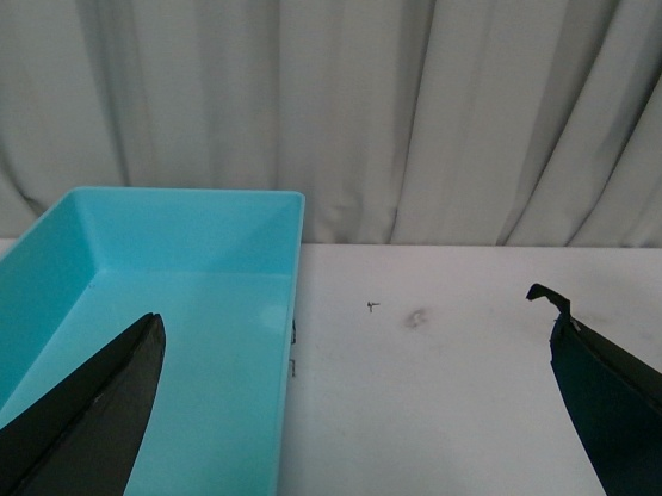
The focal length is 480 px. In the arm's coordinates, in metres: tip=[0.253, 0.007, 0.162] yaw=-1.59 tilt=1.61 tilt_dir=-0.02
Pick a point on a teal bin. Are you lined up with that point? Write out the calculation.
Teal bin: at (185, 283)
Spot straight below the gripper: below the image
Offset right in the image: about -0.131 m
Offset up in the image: about 0.338 m
Image right, in the arm's axes = (cos(yaw), sin(yaw)) = (cos(-1.59), sin(-1.59)) = (-0.019, -1.000)
Image up, in the arm's axes = (-sin(yaw), cos(yaw)) = (1.000, -0.019)
Move = offset right * image right + offset up * image up = -0.131 * (-0.019, -1.000) + 0.338 * (1.000, -0.019) = (0.340, 0.125) m
Target = tip + move = (0.253, 0.007) + (0.340, 0.125) = (0.593, 0.132) m
Length of the move = sqrt(0.340^2 + 0.125^2) = 0.362 m
Lined up (within 0.02 m)? 0.362 >= 0.02, so no
